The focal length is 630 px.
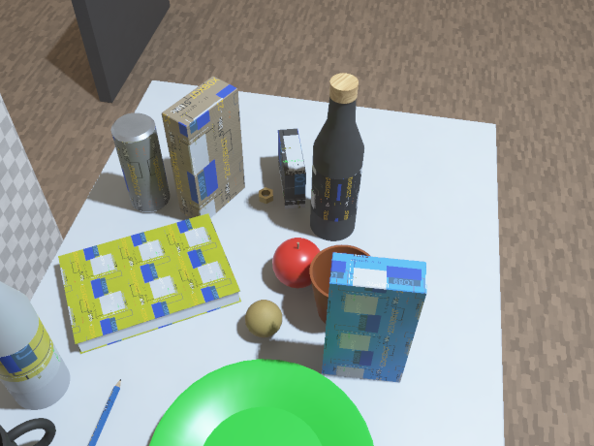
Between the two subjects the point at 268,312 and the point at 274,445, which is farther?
the point at 268,312

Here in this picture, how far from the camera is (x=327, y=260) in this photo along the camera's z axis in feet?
2.370

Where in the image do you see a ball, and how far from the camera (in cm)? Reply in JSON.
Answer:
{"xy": [264, 318], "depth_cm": 69.5}

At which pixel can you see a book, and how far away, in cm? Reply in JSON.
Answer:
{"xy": [146, 282], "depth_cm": 74.5}

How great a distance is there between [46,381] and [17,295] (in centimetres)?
11.5

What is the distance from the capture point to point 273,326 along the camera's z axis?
700mm

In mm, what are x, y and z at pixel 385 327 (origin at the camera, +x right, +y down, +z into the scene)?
(85, 101, 608)

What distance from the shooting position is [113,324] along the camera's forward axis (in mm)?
708

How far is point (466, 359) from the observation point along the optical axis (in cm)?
71.0

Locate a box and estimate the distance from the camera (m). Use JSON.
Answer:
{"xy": [205, 147], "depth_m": 0.752}

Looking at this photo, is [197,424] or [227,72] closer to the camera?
[197,424]

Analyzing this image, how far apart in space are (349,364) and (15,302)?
336mm

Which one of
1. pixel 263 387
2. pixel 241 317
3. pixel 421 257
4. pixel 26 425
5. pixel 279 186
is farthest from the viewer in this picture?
pixel 279 186

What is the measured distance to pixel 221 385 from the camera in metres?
0.670

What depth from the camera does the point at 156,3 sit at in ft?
7.638

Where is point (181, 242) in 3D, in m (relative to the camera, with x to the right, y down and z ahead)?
(-0.144, 0.025, 0.784)

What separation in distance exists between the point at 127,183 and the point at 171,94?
9.97 inches

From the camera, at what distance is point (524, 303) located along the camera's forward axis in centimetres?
159.3

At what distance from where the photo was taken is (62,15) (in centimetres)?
243.0

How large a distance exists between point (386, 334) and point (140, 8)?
75.05 inches

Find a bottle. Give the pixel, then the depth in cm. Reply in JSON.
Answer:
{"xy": [337, 164], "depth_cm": 71.2}
